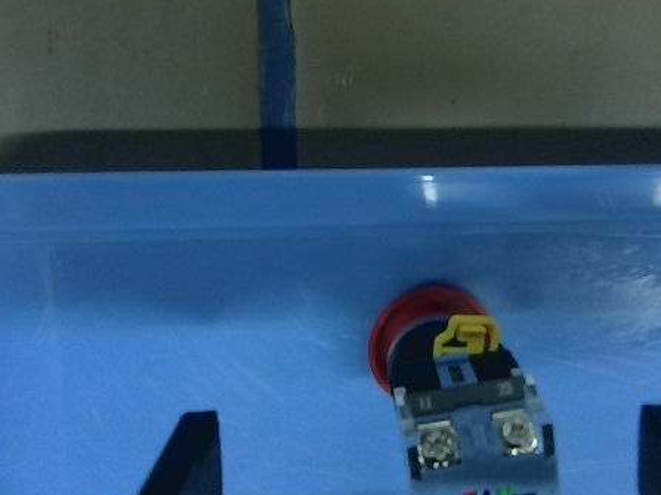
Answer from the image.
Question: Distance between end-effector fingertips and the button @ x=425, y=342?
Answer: 18 millimeters

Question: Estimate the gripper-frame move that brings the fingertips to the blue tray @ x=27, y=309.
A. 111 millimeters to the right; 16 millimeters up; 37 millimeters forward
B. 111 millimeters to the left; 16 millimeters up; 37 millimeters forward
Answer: B. 111 millimeters to the left; 16 millimeters up; 37 millimeters forward

